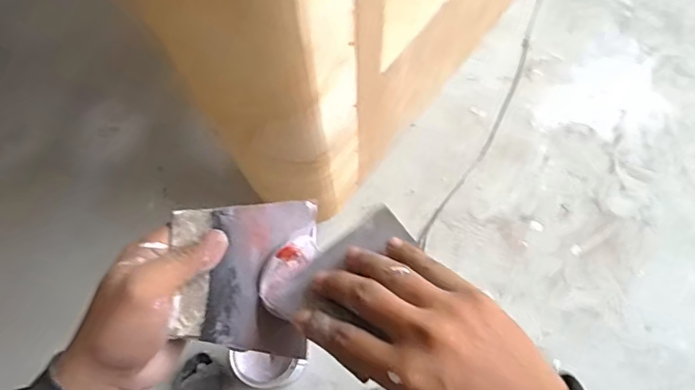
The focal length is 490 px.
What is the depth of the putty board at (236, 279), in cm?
33.7
